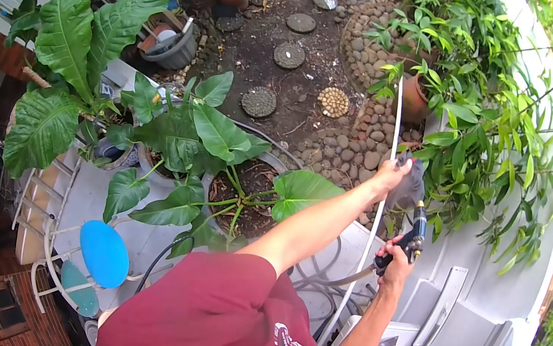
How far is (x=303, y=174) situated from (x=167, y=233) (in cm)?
105.9

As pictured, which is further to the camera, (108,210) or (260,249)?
(108,210)

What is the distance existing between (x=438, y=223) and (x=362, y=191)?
1.648 ft

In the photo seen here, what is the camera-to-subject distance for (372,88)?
1.142m

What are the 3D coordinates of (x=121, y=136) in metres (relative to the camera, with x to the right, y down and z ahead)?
(-0.734, -0.173, 0.905)

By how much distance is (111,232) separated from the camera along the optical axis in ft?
2.754

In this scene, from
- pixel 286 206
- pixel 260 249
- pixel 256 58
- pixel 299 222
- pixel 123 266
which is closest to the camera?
pixel 260 249

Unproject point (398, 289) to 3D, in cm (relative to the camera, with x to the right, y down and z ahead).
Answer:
(24.2, 22.4, 35.6)

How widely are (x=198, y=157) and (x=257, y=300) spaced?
2.727 ft

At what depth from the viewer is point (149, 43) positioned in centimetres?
127.2

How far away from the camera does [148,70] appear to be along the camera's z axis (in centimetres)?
151.9

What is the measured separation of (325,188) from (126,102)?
1042 millimetres

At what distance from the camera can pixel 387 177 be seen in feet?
1.441

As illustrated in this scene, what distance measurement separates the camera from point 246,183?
1.041 meters

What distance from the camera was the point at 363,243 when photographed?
1270 millimetres

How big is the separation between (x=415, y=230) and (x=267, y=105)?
141.7 cm

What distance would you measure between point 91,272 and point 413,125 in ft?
7.443

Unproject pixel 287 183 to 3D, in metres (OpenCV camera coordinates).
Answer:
(0.033, 0.030, 0.675)

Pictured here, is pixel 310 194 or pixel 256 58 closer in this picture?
pixel 310 194

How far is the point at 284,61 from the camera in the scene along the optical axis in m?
1.638

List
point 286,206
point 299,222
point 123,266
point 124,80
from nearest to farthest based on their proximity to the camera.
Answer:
point 299,222, point 286,206, point 123,266, point 124,80

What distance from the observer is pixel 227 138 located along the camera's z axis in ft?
2.543

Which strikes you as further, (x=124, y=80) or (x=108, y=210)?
(x=124, y=80)
